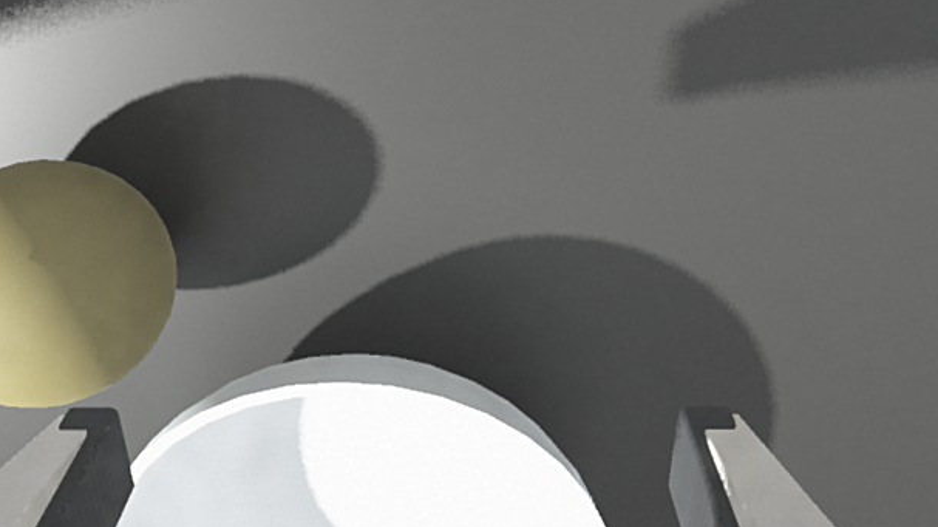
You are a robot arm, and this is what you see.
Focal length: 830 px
[INFO] horizontal and vertical gripper correction for the spot at pixel (328,493): Left by 2.9 cm / down by 10.1 cm
[INFO] horizontal and vertical gripper correction for the bowl at pixel (356,459): Left by 2.0 cm / down by 8.8 cm
[INFO] horizontal and vertical gripper correction for the ball at pixel (53,283): Left by 7.3 cm / up by 0.2 cm
[INFO] horizontal and vertical gripper correction for the spot at pixel (519,147): Right by 2.5 cm / up by 1.1 cm
[INFO] the spot at pixel (127,363) left-right relation to gripper: Left
[INFO] forward end effector travel left to the bowl at pixel (356,459): 8.6 cm
[INFO] sensor-to-ball at pixel (53,283) distance: 16.9 cm
[INFO] the spot at pixel (519,147) offset from the jaw tips along pointing direction: 9.2 cm
